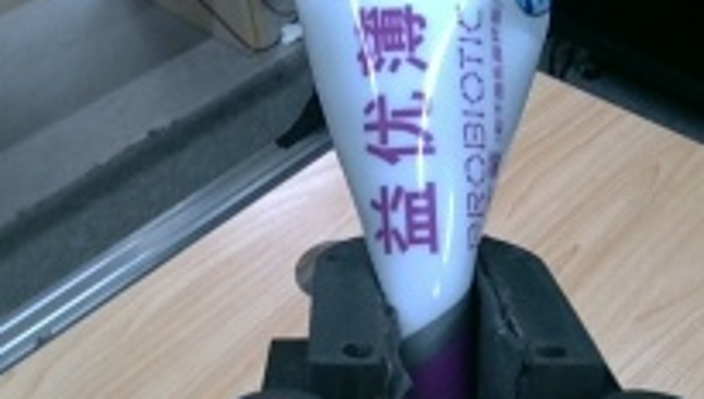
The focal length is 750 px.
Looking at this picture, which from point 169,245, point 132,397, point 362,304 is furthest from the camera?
point 169,245

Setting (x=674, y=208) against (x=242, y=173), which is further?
(x=242, y=173)

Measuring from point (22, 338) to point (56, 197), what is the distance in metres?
0.339

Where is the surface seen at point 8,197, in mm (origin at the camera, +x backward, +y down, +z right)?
(-1462, -2, -675)

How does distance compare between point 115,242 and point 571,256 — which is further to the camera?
point 115,242

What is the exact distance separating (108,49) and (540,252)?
1.581 meters

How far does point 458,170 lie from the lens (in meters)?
0.090

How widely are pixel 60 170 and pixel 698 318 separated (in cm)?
135.3

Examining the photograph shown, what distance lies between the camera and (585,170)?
1.658ft

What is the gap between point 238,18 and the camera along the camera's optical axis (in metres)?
1.725

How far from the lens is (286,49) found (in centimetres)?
177.3

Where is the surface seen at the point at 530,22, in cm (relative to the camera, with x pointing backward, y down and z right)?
(-9.1, -2.1, 2.1)

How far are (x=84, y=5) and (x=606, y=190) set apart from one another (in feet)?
5.917

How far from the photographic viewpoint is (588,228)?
0.467 metres

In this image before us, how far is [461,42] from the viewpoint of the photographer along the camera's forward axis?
0.289ft

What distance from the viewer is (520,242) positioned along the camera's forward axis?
46.3 centimetres

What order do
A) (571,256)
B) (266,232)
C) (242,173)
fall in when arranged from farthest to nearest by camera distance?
(242,173)
(266,232)
(571,256)

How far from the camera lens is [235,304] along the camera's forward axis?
0.442 m

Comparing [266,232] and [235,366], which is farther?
[266,232]

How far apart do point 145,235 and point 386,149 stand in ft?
4.374

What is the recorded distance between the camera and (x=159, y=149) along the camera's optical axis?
5.074 ft

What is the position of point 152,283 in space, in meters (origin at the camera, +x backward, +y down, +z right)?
(-0.459, 0.052, -0.123)

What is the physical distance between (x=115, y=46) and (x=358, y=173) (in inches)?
73.57
